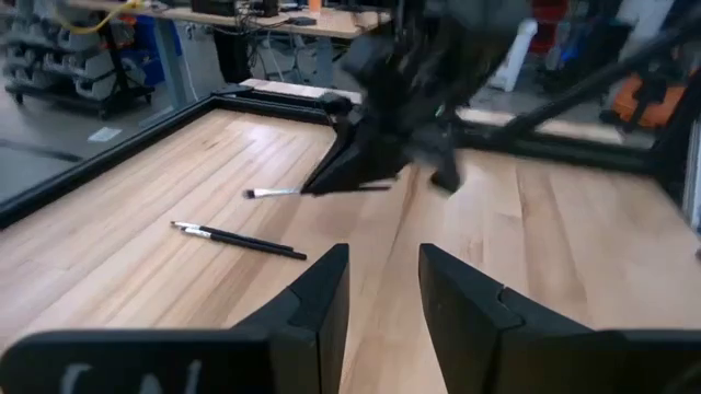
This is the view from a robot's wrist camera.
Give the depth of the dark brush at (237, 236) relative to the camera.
360 millimetres.
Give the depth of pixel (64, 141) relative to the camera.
2249 millimetres.
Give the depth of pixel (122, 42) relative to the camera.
2586 millimetres.
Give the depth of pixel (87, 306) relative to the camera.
287 millimetres.
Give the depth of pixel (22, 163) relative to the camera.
2017 millimetres.
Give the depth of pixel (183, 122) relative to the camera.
576 millimetres.
